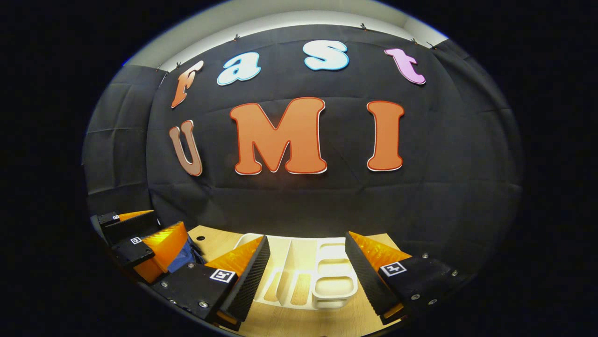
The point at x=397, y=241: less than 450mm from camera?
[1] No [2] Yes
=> 1
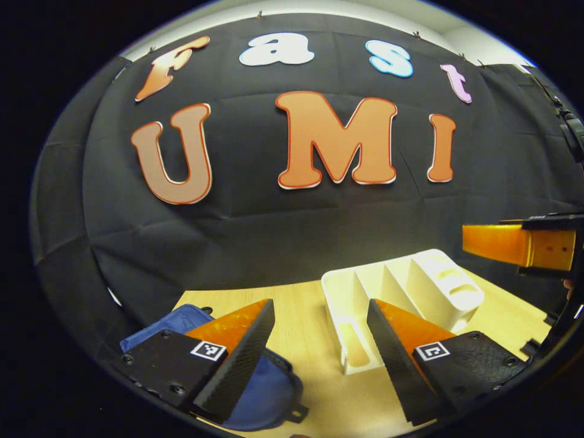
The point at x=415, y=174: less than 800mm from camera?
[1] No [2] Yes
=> 2
